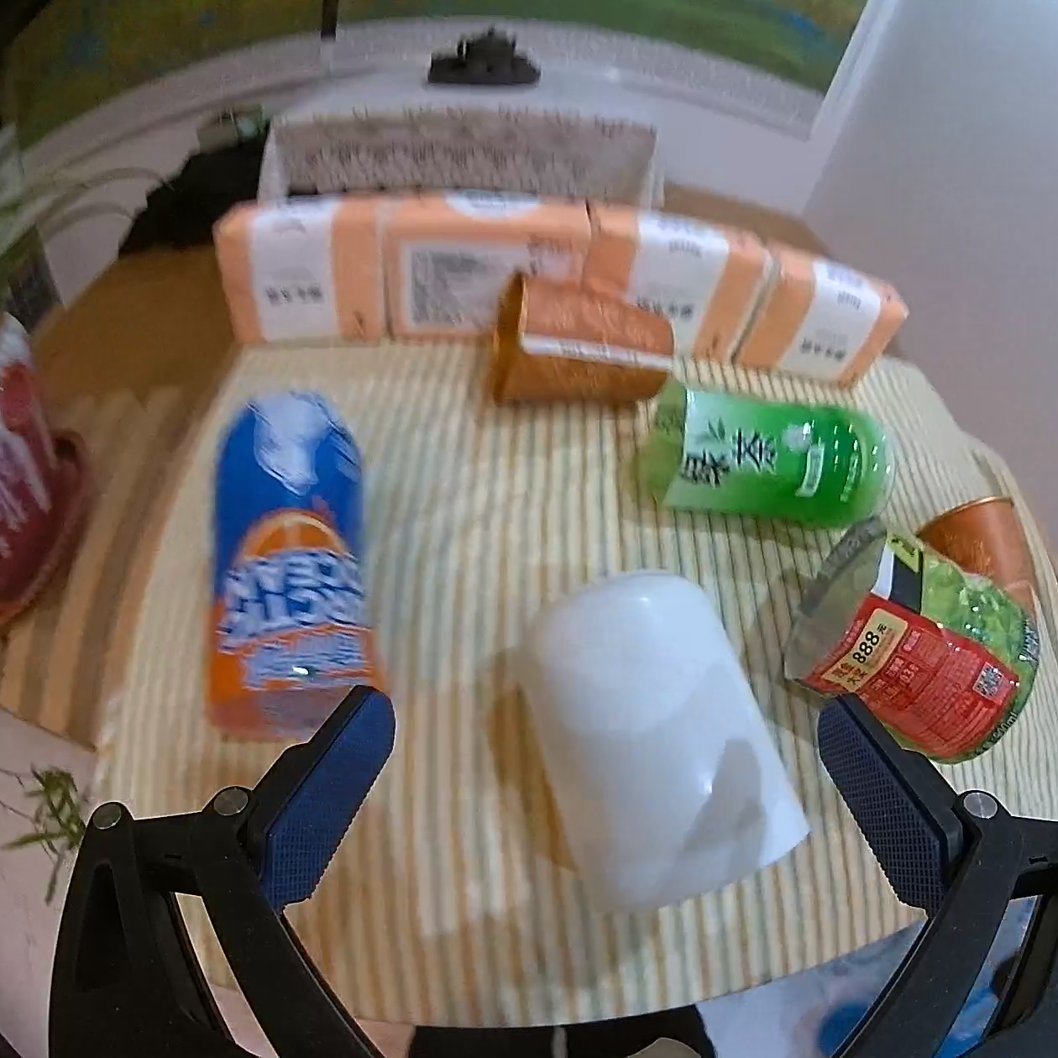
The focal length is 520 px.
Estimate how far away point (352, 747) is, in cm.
8.6
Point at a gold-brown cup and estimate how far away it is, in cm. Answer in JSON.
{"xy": [980, 536], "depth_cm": 22.8}
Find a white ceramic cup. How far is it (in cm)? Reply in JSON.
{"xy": [667, 779], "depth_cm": 12.5}
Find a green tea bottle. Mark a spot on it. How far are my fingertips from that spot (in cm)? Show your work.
Where the fingertips would meet: pixel (606, 673), depth ≈ 13.1 cm
Green tea bottle: pixel (719, 453), depth ≈ 21.8 cm
Ahead = object depth - fingertip depth = 21.8 - 13.1 = 8.7 cm
Right of the fingertips ≈ 4.9 cm
Down from the fingertips ≈ -7.1 cm
Distance = √(ahead² + right² + down²) = √(8.7² + 4.9² + (-7.1)²) = 12.3 cm
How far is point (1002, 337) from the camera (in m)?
0.790
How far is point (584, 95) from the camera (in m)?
0.781
